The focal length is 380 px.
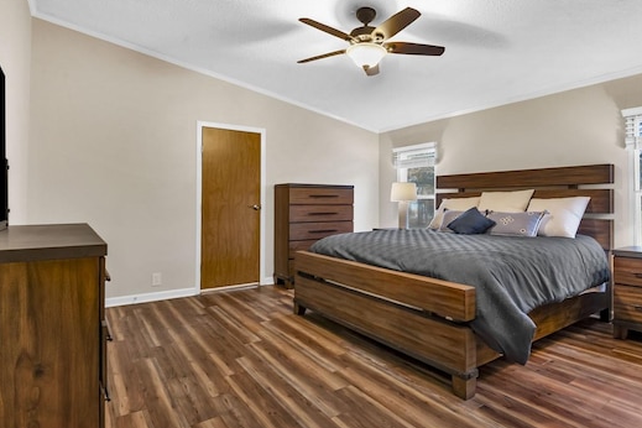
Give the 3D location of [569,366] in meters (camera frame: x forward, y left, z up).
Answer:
(2.33, -1.56, -0.95)

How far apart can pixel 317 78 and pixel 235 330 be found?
9.02 ft

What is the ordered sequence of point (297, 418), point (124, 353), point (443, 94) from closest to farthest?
point (297, 418), point (124, 353), point (443, 94)

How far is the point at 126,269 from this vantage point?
4.03m

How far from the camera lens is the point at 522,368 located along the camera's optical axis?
7.63 feet

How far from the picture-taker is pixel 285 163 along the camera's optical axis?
196 inches

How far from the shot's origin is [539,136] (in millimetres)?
3782

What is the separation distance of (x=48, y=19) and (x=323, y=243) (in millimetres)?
3214

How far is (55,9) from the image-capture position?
3381 mm

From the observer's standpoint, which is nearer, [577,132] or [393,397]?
[393,397]

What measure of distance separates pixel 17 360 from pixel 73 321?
15cm

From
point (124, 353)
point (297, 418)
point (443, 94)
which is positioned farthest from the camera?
point (443, 94)

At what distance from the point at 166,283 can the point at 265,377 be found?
7.75 feet

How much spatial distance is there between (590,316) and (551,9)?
2514 millimetres

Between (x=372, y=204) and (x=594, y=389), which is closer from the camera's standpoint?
(x=594, y=389)

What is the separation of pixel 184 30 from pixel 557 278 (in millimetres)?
3632

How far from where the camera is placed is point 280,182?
4.95 meters

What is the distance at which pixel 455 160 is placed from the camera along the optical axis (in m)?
4.68

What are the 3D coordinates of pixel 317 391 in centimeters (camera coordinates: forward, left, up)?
(212, 1, -96)

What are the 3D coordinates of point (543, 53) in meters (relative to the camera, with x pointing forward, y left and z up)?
(3.02, -1.88, 1.35)

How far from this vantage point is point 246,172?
4.69m

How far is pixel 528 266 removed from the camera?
2.29 m

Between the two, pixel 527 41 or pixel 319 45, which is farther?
pixel 319 45
